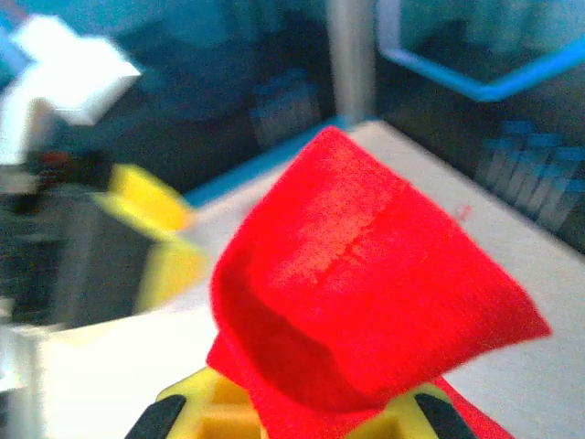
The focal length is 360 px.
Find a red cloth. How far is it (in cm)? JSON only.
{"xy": [354, 293], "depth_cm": 6.0}
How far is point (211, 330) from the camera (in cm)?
50.0
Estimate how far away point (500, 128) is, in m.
0.497
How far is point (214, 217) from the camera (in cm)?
64.0
